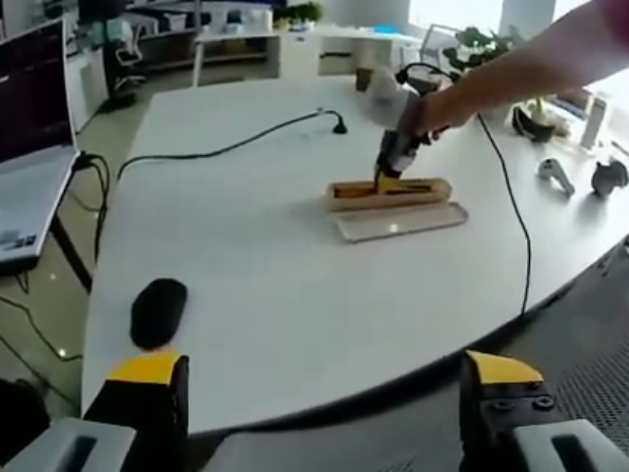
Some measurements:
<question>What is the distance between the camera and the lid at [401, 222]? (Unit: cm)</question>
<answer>52.4</answer>
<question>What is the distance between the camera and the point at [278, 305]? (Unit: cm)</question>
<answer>39.6</answer>
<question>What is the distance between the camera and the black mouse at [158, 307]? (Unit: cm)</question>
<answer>34.8</answer>
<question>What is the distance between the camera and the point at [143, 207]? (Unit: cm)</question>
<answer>53.4</answer>
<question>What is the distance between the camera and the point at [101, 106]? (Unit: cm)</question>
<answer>334.0</answer>
